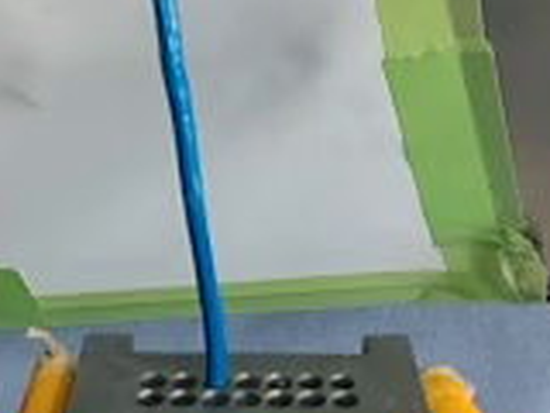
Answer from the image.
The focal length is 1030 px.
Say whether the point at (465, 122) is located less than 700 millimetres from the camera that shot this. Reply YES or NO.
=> YES.
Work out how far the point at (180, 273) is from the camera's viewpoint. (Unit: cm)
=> That's 55.3 centimetres.
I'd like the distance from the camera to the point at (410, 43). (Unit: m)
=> Around 0.418 metres.
